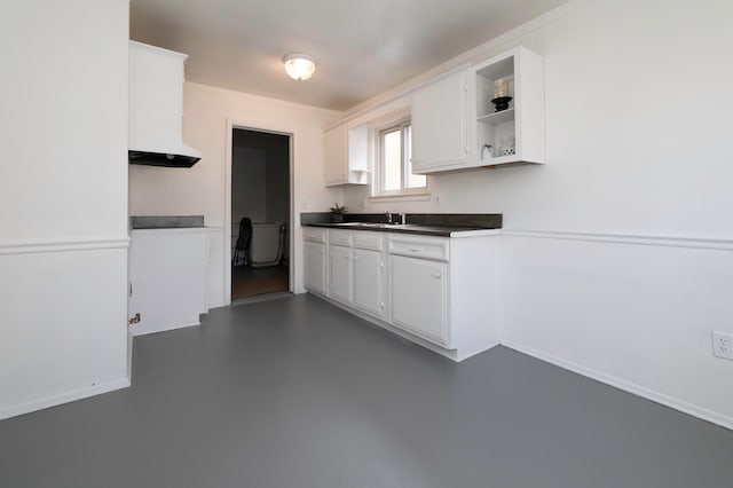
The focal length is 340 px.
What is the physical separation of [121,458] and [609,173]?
114 inches

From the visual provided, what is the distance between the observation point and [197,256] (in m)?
3.13

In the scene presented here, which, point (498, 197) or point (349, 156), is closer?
point (498, 197)

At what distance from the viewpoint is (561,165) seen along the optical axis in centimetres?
230

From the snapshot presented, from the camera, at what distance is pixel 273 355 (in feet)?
8.05

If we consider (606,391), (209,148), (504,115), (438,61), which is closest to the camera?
(606,391)

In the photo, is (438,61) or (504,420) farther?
(438,61)

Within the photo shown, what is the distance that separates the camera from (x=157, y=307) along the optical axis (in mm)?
2941

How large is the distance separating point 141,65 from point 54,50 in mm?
582

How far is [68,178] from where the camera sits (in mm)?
1865

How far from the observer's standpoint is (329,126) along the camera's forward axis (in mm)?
4410

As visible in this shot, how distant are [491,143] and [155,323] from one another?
3198 mm

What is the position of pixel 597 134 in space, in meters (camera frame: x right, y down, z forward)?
(1.45, -0.69, 2.12)

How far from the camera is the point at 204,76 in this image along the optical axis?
136 inches

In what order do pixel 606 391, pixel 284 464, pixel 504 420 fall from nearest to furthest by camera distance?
1. pixel 284 464
2. pixel 504 420
3. pixel 606 391

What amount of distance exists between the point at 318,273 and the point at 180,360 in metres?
1.84

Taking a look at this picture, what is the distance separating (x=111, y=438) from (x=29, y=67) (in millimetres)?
1909

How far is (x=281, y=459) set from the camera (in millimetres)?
1397

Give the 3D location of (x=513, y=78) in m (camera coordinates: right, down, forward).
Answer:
(1.08, -1.21, 2.47)

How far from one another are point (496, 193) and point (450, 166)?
43 centimetres

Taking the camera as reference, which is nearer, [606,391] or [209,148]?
[606,391]

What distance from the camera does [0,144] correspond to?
1.71 m

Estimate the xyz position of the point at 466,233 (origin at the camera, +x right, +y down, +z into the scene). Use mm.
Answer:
(694, -75, 2342)
